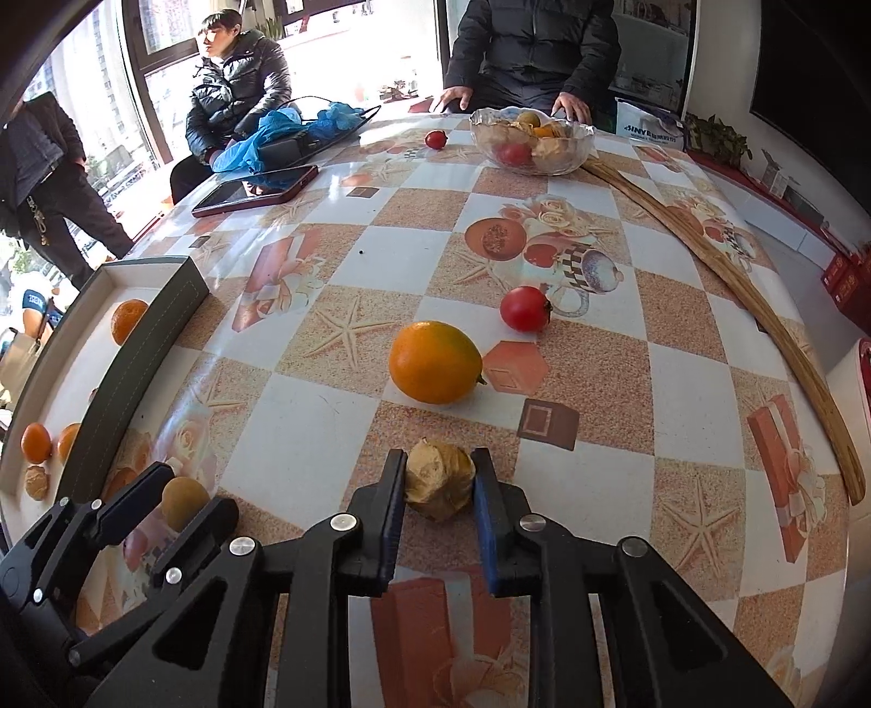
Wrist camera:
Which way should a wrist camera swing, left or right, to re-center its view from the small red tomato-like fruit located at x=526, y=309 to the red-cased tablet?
Left.
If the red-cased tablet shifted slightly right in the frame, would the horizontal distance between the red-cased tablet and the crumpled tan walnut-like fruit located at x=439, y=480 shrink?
Yes.
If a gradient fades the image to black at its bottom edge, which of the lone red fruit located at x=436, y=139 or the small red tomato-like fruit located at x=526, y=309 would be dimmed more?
The small red tomato-like fruit.
